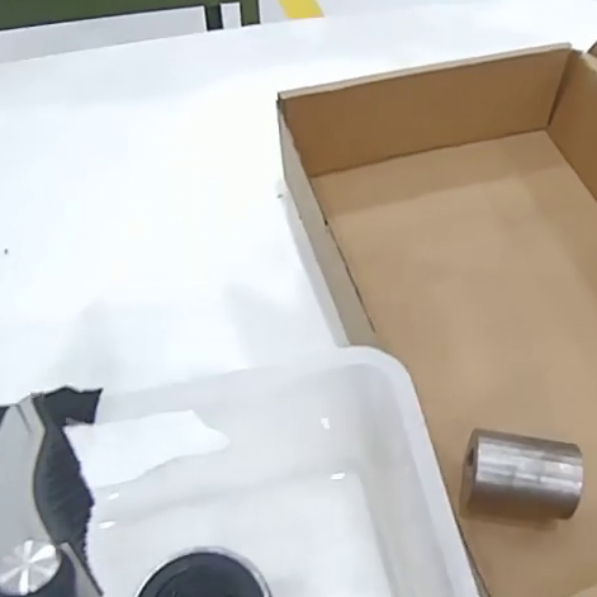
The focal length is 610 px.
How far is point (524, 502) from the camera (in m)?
0.28
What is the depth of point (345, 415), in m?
0.28
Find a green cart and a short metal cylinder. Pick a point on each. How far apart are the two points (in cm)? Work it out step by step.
Green cart: at (15, 6), depth ≈ 76.8 cm
Short metal cylinder: at (521, 473), depth ≈ 28.0 cm
Difference across the image ≈ 74.4 cm
Depth difference = 76.8 - 28.0 = 48.8 cm
Straight-line distance = √(difference across the image² + depth difference²) = √(74.4² + 48.8²) = 89.0 cm
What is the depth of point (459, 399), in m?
0.34
